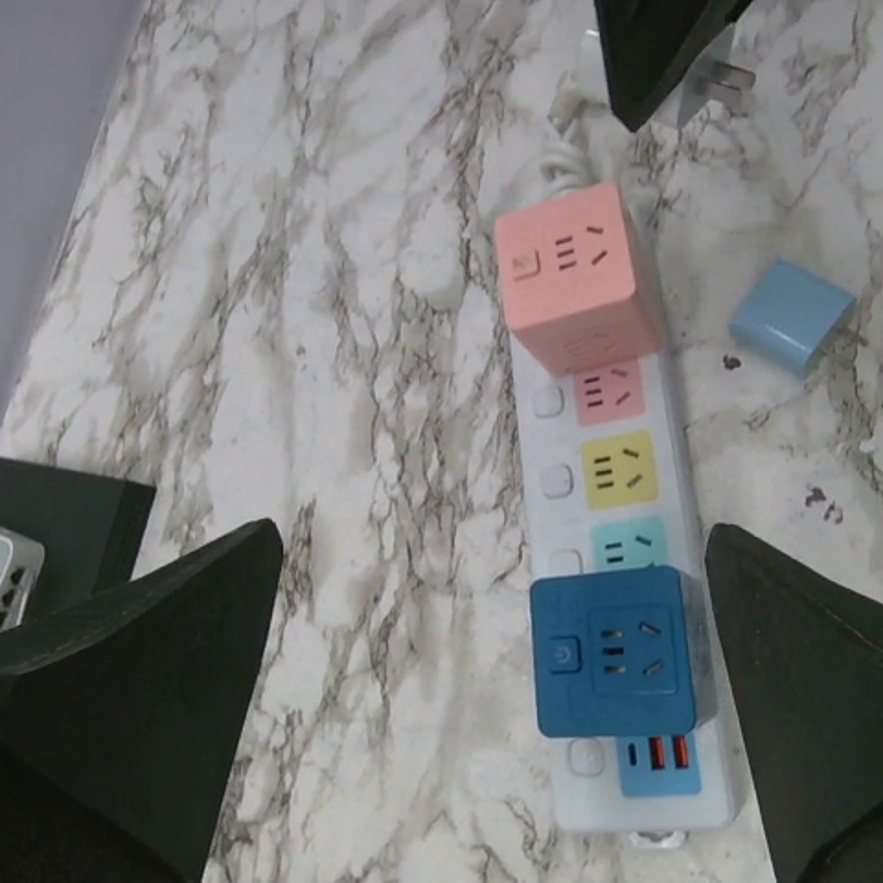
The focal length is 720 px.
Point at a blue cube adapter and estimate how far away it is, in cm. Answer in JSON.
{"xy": [795, 308], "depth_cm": 33.5}
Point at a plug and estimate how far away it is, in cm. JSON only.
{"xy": [582, 302], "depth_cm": 30.4}
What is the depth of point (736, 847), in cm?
31.2
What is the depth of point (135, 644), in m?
0.094
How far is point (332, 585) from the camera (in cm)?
42.2
